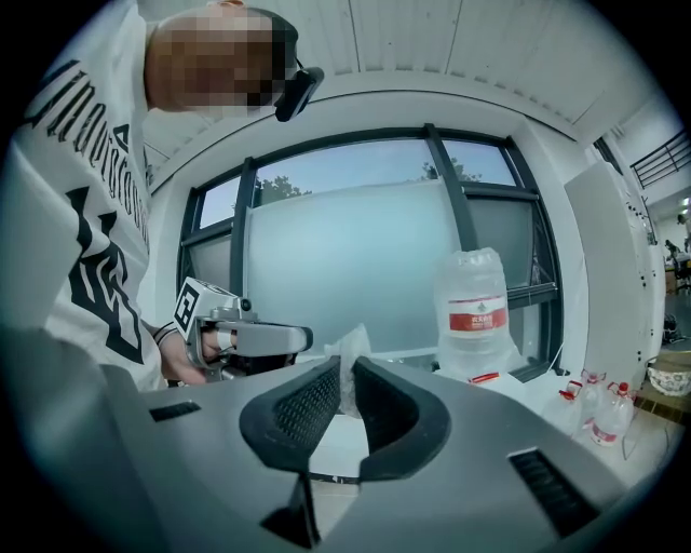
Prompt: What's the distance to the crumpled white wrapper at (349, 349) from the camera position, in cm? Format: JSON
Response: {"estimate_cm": 8.8}

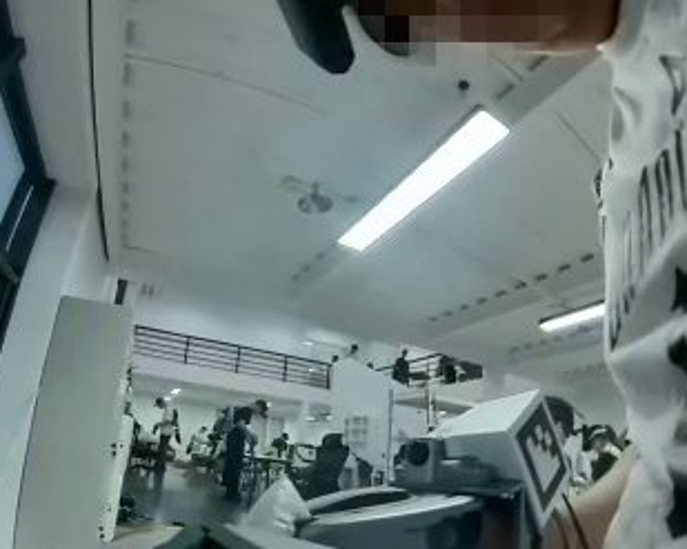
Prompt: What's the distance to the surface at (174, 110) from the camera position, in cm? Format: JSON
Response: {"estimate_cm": 172.7}

